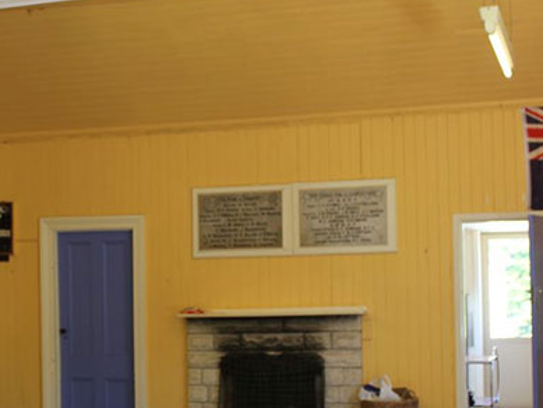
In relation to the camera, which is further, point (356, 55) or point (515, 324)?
point (515, 324)

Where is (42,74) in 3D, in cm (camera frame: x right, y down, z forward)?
(-203, -114, 956)

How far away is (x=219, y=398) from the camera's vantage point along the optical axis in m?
9.60

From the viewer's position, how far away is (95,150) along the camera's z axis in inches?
400

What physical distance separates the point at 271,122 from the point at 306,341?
1979mm

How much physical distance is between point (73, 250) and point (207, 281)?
54.0 inches

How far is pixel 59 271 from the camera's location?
10.2m

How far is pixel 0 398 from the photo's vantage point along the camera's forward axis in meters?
10.2

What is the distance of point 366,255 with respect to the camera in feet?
31.3

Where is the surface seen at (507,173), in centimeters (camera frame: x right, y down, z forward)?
(196, -24, 931)

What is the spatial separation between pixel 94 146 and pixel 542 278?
4188 mm

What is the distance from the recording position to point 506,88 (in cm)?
922

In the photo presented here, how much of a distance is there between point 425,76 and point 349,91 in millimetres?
656

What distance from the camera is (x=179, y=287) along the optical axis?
9905mm

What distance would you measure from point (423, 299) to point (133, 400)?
283 centimetres

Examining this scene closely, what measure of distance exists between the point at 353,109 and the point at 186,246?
6.37 feet

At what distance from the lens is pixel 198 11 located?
28.9 feet

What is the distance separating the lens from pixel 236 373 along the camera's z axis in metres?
9.52

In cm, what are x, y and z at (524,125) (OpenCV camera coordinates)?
(209, -65, 929)

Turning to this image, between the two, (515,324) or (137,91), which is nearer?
(137,91)
